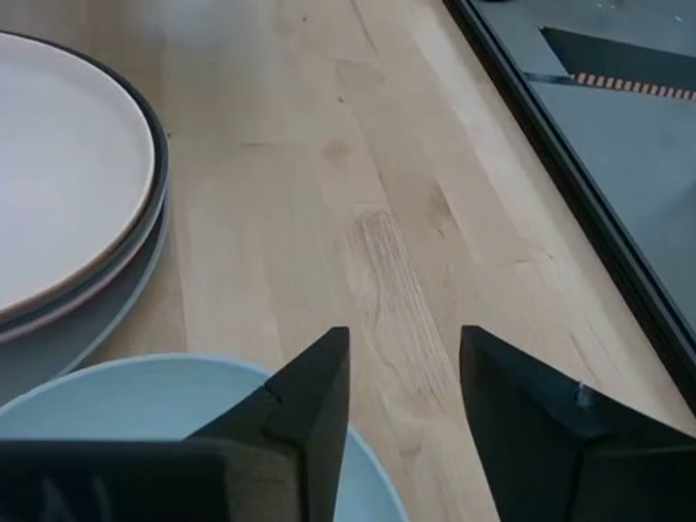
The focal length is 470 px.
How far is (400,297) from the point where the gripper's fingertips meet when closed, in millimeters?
171

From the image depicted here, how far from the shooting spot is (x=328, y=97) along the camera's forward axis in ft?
1.200

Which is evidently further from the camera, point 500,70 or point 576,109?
point 576,109

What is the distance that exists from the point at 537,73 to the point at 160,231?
2363 mm

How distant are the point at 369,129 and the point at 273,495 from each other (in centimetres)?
33.5

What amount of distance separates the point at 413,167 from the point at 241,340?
18.5 cm

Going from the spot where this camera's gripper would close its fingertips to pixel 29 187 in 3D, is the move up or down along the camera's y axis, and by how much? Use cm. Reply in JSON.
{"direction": "up", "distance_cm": 5.6}

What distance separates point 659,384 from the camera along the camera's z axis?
0.965 feet

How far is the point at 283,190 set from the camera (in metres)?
0.301

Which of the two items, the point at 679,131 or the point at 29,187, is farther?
the point at 679,131

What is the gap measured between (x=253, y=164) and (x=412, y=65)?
0.661 feet

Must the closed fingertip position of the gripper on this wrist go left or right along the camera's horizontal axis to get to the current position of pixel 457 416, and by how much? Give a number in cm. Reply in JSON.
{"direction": "right", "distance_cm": 4.5}

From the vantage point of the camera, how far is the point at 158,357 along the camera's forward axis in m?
0.199

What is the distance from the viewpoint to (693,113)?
2413mm

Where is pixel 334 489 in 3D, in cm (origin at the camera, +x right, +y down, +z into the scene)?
(-0.2, 4.1, 8.3)

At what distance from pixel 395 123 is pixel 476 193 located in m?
0.085

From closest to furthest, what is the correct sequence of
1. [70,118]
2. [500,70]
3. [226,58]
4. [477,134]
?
1. [70,118]
2. [226,58]
3. [477,134]
4. [500,70]

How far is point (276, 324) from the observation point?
24.8 cm

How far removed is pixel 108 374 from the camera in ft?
0.634

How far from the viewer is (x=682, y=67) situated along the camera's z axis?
2.691m

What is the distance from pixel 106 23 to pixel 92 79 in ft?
0.385

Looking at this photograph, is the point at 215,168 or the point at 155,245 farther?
the point at 215,168

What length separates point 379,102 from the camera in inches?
14.93

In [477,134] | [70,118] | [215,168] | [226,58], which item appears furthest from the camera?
[477,134]

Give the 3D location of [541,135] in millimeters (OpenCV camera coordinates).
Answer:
(164, -106, 393)

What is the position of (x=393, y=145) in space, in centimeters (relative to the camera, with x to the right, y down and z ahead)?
(3.5, -8.7, 35.5)

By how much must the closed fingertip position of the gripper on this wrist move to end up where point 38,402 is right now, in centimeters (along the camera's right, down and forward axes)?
(-13.2, 3.6, 7.3)
